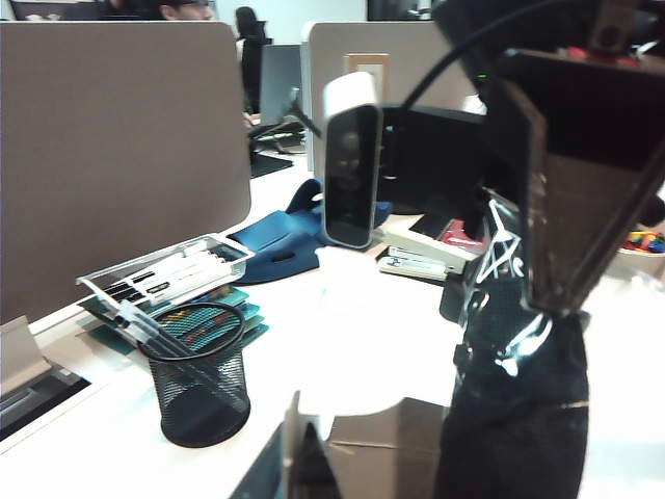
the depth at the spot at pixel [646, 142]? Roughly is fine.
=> Approx. 15 centimetres
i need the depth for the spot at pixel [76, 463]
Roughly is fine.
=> Approx. 41 centimetres
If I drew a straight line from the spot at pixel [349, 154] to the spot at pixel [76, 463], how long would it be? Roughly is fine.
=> Approx. 38 centimetres
